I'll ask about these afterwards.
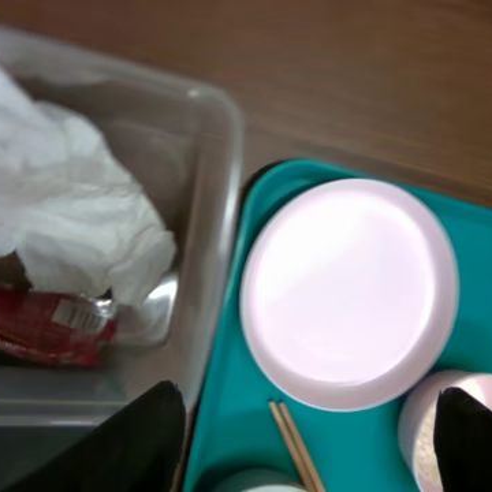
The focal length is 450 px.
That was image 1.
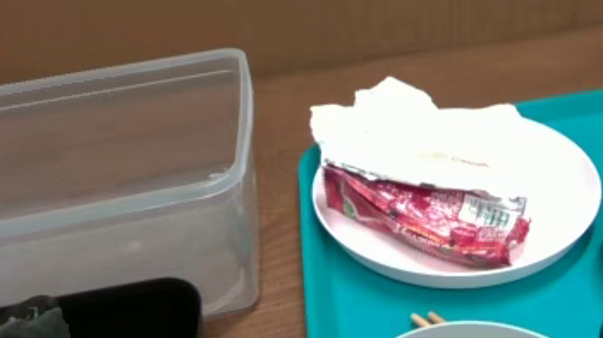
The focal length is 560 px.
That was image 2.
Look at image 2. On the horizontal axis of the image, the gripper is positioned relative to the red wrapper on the left.
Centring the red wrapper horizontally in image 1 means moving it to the right.
